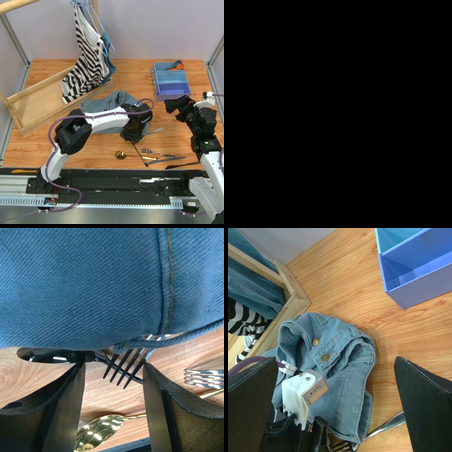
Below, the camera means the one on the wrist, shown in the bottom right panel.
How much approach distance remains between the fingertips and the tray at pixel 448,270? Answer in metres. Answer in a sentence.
To be level with the tray at pixel 448,270, the gripper must still advance 0.156 metres.
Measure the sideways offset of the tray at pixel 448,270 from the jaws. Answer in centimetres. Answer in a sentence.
Laterally, the tray at pixel 448,270 lies away from the gripper tips by 14.9 centimetres to the right.
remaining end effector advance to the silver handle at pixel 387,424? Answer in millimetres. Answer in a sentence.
The along-axis distance from the fingertips to the silver handle at pixel 387,424 works out to 14 millimetres.
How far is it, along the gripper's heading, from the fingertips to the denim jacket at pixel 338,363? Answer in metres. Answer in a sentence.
Counting only the direction the gripper points, the denim jacket at pixel 338,363 is ahead of the jaw tips by 0.131 metres.
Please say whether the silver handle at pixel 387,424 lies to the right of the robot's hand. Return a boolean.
True
